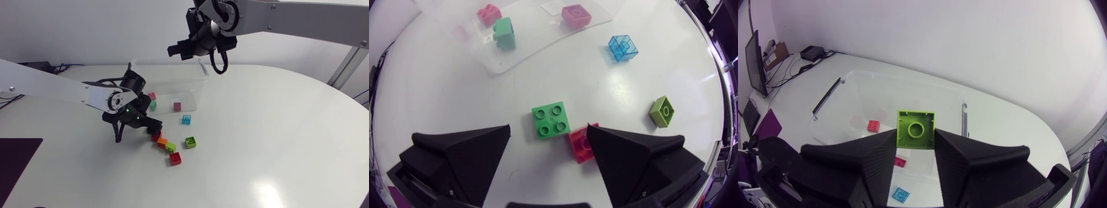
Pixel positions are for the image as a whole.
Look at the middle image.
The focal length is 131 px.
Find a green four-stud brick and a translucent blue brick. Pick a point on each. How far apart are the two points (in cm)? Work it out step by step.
Green four-stud brick: at (550, 121), depth ≈ 12.3 cm
Translucent blue brick: at (622, 47), depth ≈ 14.6 cm
Gap across the image ≈ 13.1 cm
Depth gap = 14.6 − 12.3 = 2.3 cm
Total distance = √(gap across the image² + depth gap²) = √(13.1² + 2.3²) = 13.3 cm
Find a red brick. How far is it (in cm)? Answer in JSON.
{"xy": [582, 145], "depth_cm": 11.3}
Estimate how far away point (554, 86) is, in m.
0.152
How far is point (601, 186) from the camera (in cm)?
11.8
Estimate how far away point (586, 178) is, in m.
0.122
